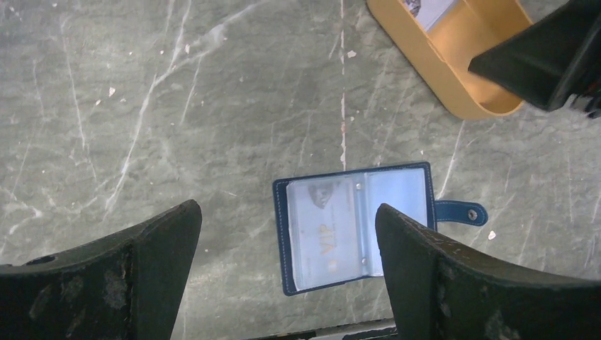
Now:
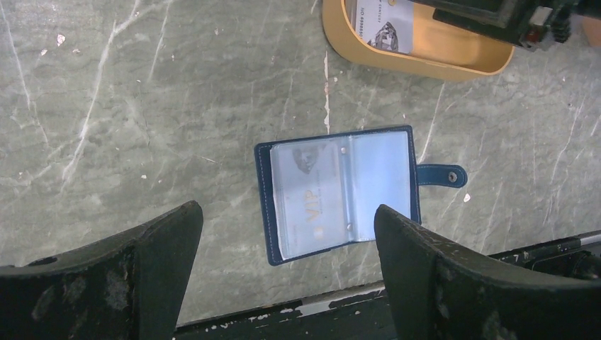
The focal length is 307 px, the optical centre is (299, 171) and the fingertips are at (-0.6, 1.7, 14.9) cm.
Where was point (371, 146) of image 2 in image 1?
[386, 183]
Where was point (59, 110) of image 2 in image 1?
[107, 150]
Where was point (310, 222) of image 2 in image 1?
[324, 255]
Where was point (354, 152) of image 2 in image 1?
[368, 189]
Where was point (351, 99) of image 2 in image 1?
[368, 137]
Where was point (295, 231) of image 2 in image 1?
[309, 264]
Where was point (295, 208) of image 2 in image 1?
[309, 241]
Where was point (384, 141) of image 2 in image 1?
[400, 177]
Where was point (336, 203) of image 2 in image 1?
[350, 237]
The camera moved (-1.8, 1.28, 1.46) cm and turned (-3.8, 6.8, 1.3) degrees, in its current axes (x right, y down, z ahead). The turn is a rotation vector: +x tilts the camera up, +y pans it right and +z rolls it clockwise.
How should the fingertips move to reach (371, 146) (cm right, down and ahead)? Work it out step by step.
Match in image 1: (386, 183)
Lens distortion: small
Corrected for the turn = (386, 183) rotated by (3.8, -6.8, -1.3) degrees = (348, 161)
Shift in x = 348 − 371 = -23 px
Pixels from centre = 348 − 299 = 49 px
Depth = (focal length × move right − pixels from centre × move ahead) ÷ shift = (307 × (-1.8) − 49 × 1.46) ÷ (-23) = (-552.6 − 71.54) ÷ (-23) = -624.14 ÷ (-23) = 27.1 cm
Right of the camera = (x − centre x) × depth ÷ focal length = (371 − 299) × 27.1 ÷ 307 = 6.4 cm
Down from the camera = (y − centre y) × depth ÷ focal length = (146 − 171) × 27.1 ÷ 307 = -2.2 cm
From the fingertips = (right, down, depth) − fingertips = (6.4, -2.2, 27.1) − (-0.6, 1.7, 14.9) = (7.0, -3.9, 12.2) cm
Between the fingers? no
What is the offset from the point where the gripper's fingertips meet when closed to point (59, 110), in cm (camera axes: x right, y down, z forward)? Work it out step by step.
Match in image 1: (107, 150)
Lens distortion: small
Corrected for the turn = (107, 150) rotated by (3.8, -6.8, -1.3) degrees = (50, 132)
Shift in y = 132 − 110 = 22 px
Pixels from centre = 132 − 171 = -39 px
Depth = (focal length × move down − pixels from centre × move ahead) ÷ shift = (307 × 1.28 − (-39) × 1.46) ÷ 22 = (392.96 − (-56.94)) ÷ 22 = 449.9 ÷ 22 = 20.4 cm
Right of the camera ≈ -16.1 cm
Down from the camera ≈ -4.1 cm
From the fingertips = (right, down, depth) − fingertips = (-16.1, -4.1, 20.4) − (-0.6, 1.7, 14.9) = (-15.5, -5.8, 5.5) cm
Between the fingers? no
